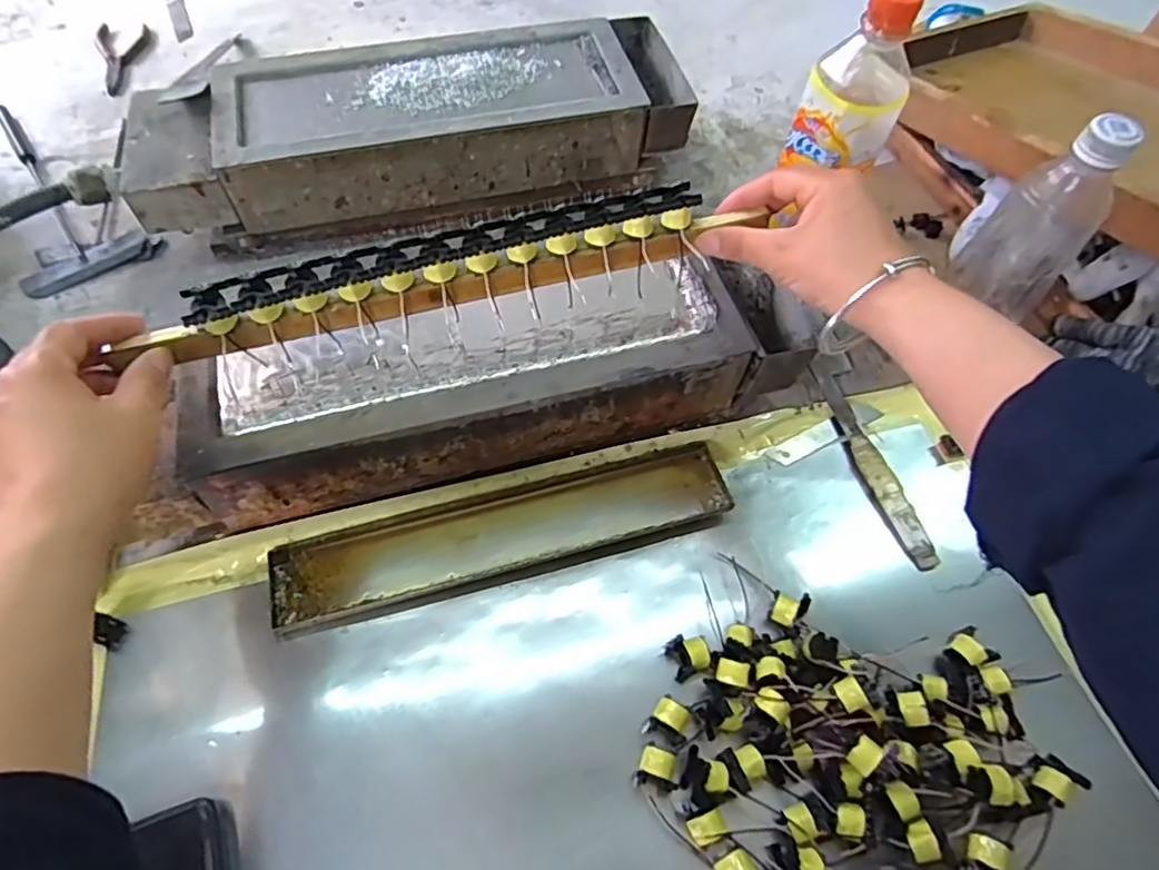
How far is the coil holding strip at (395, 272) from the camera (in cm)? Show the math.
Edge pixels: (106, 353), (768, 219)
True size across the line of sight ≈ 37.1 cm
Size in pixels = √((768 − 106)² + (353 − 219)²) = 675 px
Focal length ≈ 660 px
Distance from the camera = focal length × true size / size in pixels = 660 × 37.1 / 675 = 36.3 cm
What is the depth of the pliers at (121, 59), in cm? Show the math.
Edge pixels: (108, 24), (109, 95)
True size across the line of sight ≈ 7.4 cm
Size in pixels = √((109 − 108)² + (95 − 24)²) = 71 px
Distance from the camera = focal length × true size / size in pixels = 660 × 7.4 / 71 = 68.8 cm
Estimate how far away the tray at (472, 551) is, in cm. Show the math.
Edge pixels: (268, 597), (724, 479)
True size across the line of sight ≈ 31.3 cm
Size in pixels = √((724 − 268)² + (597 − 479)²) = 471 px
Distance from the camera = focal length × true size / size in pixels = 660 × 31.3 / 471 = 43.9 cm
